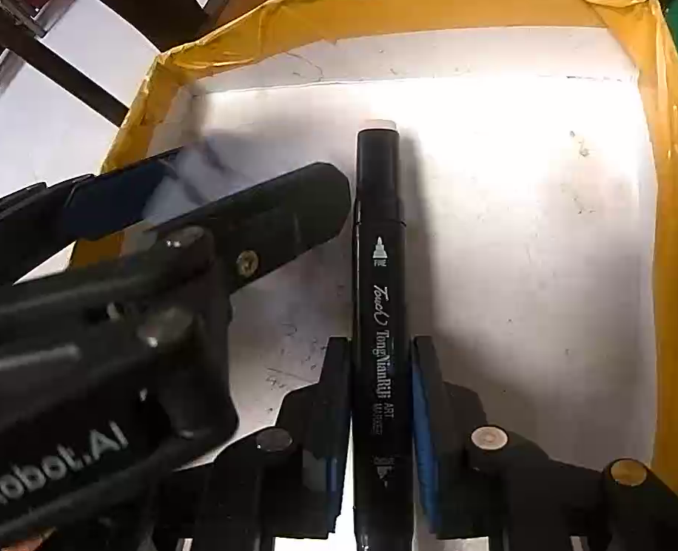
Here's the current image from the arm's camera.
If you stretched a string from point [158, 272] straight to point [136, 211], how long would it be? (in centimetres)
8.1 centimetres

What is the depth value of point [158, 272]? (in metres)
0.069 metres

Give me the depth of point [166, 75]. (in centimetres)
16.5 centimetres

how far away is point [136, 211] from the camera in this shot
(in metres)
0.139 metres

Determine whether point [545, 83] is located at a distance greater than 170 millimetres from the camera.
no

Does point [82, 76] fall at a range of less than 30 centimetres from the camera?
no

